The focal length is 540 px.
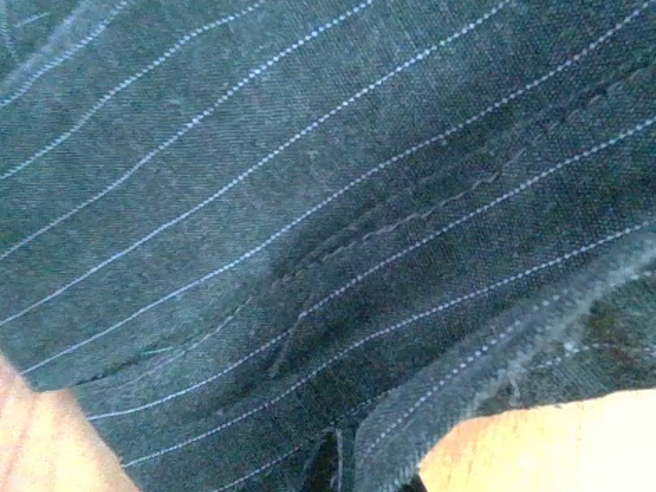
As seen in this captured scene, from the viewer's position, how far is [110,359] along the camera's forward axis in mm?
125

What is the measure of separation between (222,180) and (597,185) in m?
0.075

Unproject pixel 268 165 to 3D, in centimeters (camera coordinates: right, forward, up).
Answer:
(-1.3, 11.8, 1.7)

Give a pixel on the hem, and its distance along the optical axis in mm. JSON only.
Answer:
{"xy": [393, 451], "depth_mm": 79}

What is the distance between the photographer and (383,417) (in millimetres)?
87

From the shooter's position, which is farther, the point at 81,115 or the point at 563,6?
the point at 81,115

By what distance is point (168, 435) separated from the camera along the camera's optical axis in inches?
4.58

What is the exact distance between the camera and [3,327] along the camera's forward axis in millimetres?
128

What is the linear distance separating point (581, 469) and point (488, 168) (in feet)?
0.221

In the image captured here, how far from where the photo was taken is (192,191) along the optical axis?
12.1 centimetres

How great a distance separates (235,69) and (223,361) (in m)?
0.062

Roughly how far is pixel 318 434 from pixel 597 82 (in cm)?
8.8

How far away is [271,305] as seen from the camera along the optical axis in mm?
118

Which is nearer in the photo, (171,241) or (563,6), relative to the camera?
(563,6)

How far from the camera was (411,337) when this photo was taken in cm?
10.6

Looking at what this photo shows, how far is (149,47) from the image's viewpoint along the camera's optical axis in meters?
0.119

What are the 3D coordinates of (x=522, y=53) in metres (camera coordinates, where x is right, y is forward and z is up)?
(0.037, 0.104, 0.037)
